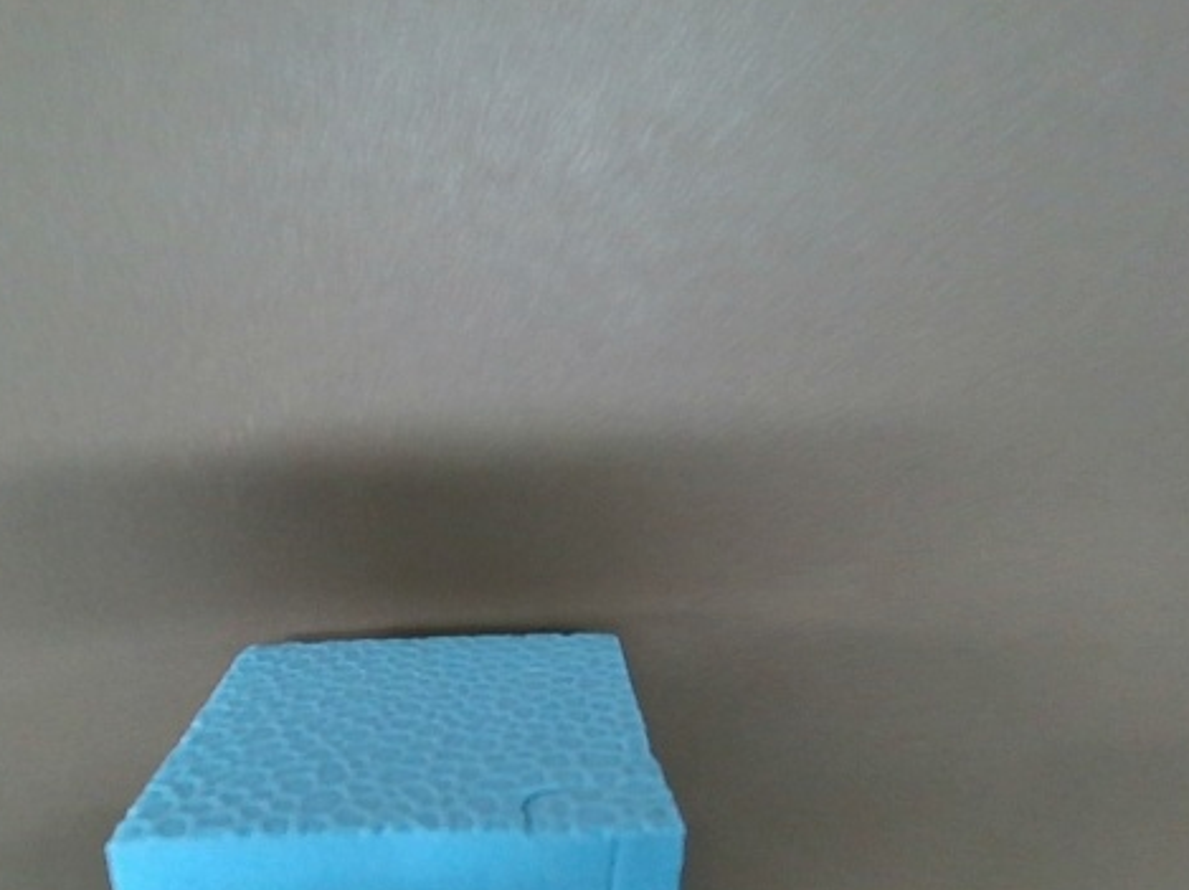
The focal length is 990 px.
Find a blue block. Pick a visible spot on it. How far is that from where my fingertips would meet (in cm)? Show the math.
Where the fingertips would meet: at (435, 879), depth ≈ 16.4 cm
Blue block: at (384, 827), depth ≈ 10.5 cm
Forward = object depth - fingertip depth = 10.5 - 16.4 = -5.9 cm
Right of the fingertips ≈ -0.2 cm
Down from the fingertips ≈ -2.8 cm
Total distance = √(forward² + right² + down²) = √((-5.9)² + (-0.2)² + (-2.8)²) = 6.5 cm
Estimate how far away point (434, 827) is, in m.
0.105
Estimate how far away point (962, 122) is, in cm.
15.4
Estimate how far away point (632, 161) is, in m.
0.156
